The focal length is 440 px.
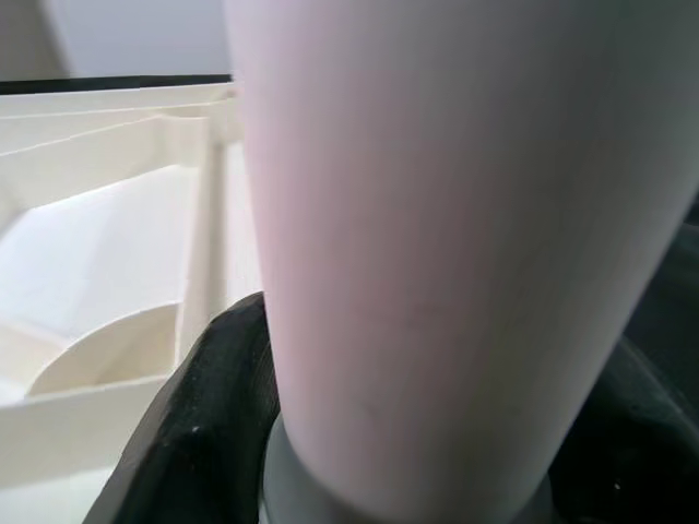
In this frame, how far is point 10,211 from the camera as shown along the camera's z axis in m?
0.238

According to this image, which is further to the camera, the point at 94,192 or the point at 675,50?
the point at 94,192

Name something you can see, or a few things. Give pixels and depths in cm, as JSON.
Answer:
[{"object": "leg", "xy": [459, 250], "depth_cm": 4.4}]

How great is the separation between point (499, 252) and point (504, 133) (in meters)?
0.012

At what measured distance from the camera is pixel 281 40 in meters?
0.042

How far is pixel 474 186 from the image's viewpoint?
41 millimetres

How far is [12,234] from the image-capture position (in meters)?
0.226

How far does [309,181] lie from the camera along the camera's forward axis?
0.047 metres

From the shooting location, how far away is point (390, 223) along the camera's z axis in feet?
0.146

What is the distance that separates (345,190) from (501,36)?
0.019 m

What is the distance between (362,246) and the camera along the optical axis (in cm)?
4.7

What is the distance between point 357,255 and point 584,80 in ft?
0.086

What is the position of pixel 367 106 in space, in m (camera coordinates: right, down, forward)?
(0.002, -0.014, 0.040)

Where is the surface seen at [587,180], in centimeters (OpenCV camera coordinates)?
(2.2, -0.7, 4.1)

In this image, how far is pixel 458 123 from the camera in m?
0.039

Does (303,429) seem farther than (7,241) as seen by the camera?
No
